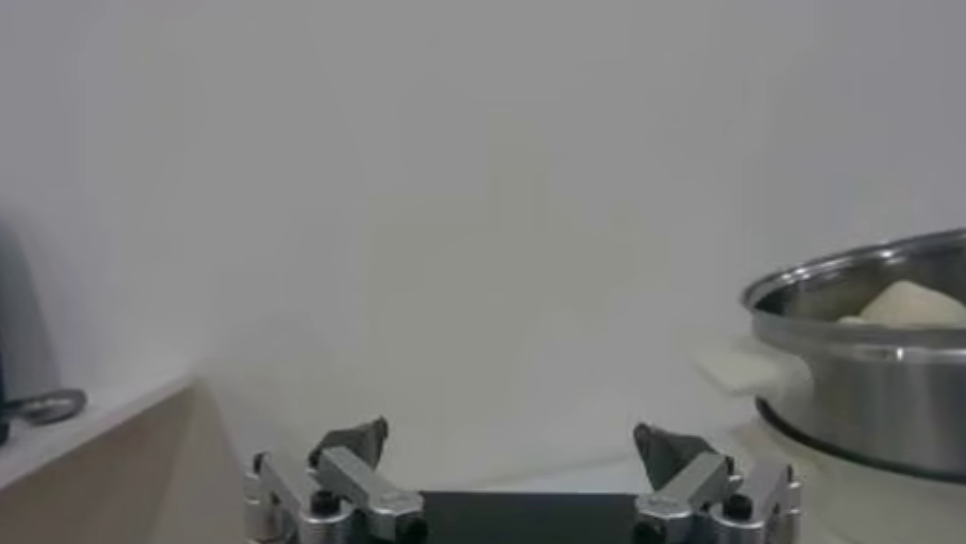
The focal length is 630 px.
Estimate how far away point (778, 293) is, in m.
0.461
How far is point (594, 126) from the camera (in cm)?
70.4
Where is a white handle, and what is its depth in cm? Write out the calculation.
Pixel: (746, 368)
Edge pixels: (694, 361), (810, 373)
Apparent size = sqrt((810 - 694)^2 + (373 - 361)^2) = 117 px
True size ≈ 7.0 cm
Distance from the camera = focal length * true size / apparent size = 630 * 7.0 / 117 = 37.7 cm
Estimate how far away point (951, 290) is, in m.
0.451
